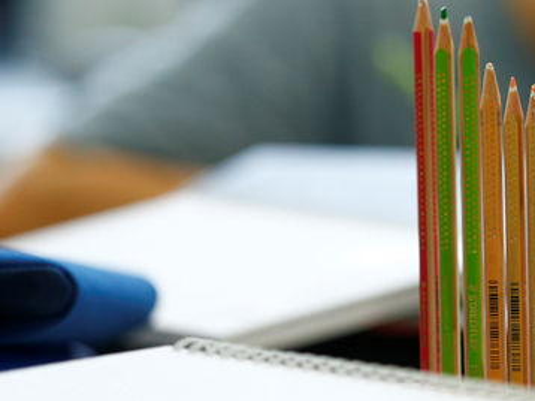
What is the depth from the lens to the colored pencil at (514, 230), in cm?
150.3
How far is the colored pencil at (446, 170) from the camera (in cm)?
150.6
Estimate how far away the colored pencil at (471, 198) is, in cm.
150.5
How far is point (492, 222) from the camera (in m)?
1.50
